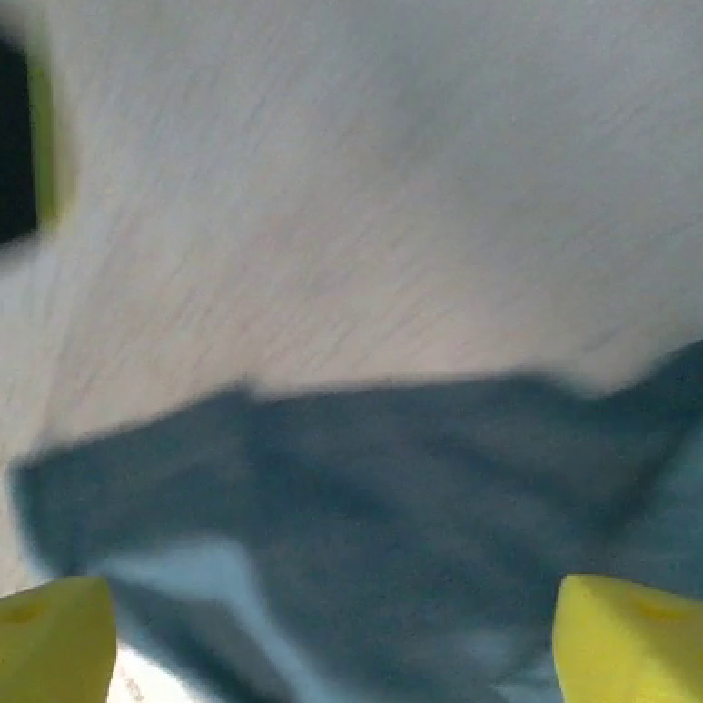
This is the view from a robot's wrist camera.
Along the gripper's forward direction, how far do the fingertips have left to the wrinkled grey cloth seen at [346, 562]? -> about 13.2 cm
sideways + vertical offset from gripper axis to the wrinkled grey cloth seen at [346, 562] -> 0.7 cm right, 11.5 cm down
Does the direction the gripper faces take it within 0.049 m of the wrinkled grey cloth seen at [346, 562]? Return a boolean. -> false
